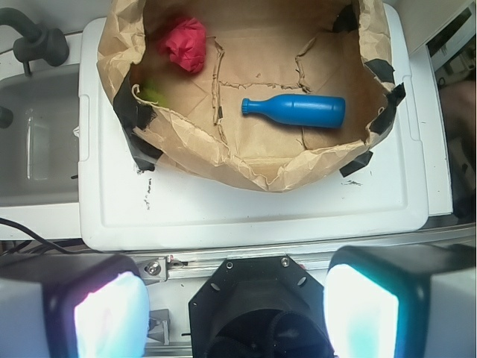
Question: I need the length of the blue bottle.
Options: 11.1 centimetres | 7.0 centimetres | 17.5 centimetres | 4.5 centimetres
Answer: 11.1 centimetres

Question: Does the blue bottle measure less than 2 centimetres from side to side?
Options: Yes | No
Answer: No

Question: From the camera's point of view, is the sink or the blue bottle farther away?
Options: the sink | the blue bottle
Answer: the sink

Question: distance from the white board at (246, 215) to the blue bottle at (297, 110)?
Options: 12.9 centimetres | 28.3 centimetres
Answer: 12.9 centimetres

